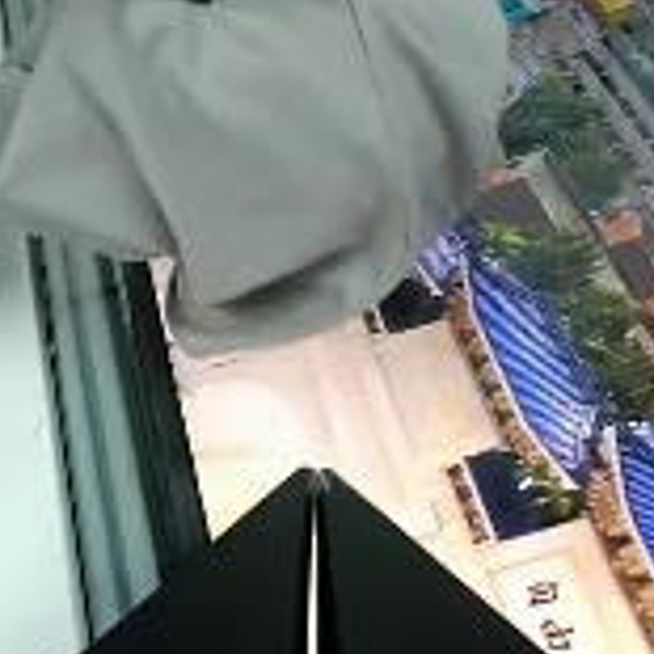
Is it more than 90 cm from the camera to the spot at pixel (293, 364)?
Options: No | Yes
No

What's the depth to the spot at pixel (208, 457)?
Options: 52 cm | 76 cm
52 cm

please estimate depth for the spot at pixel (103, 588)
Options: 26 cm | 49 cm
49 cm

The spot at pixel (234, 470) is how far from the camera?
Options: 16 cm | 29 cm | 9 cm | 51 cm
51 cm

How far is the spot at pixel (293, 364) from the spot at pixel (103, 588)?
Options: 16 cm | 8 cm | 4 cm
16 cm

